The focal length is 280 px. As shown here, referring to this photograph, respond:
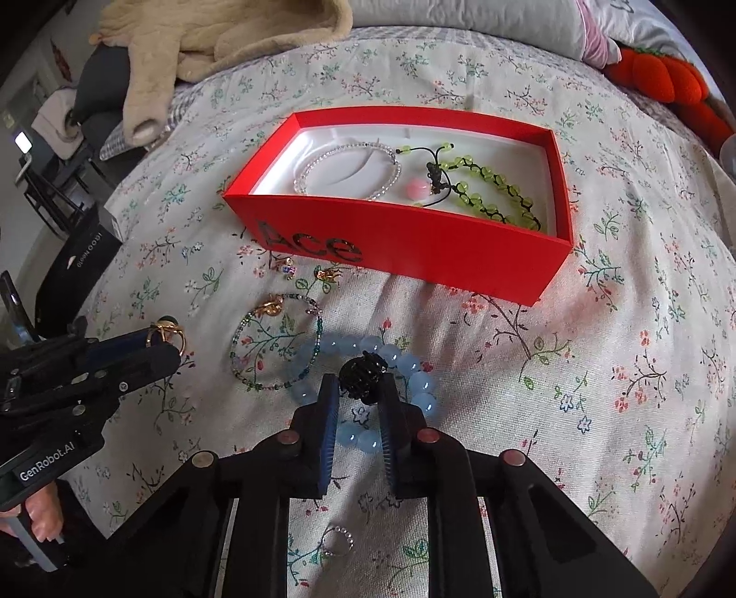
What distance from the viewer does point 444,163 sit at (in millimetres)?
139

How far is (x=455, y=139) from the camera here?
0.469 ft

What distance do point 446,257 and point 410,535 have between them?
0.421ft

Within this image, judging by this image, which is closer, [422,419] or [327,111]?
[422,419]

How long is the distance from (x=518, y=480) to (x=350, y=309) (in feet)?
0.400

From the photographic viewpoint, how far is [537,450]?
0.334 feet

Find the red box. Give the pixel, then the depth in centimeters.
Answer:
(414, 257), 13.7 centimeters

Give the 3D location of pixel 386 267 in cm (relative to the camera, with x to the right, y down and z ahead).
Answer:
(1.5, -2.5, 15.7)

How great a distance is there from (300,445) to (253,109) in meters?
0.452

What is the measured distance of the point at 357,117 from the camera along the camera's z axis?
160 mm

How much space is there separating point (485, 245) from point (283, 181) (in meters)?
0.130

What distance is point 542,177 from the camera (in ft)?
0.382

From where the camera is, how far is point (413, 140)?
0.507 feet

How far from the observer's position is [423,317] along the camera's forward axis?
0.488ft

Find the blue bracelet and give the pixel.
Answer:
[414,373]

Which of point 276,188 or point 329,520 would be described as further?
point 276,188

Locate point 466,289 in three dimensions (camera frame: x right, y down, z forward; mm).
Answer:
(58, -12, 147)

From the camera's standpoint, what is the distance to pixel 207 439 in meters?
0.132

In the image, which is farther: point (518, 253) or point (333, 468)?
point (333, 468)
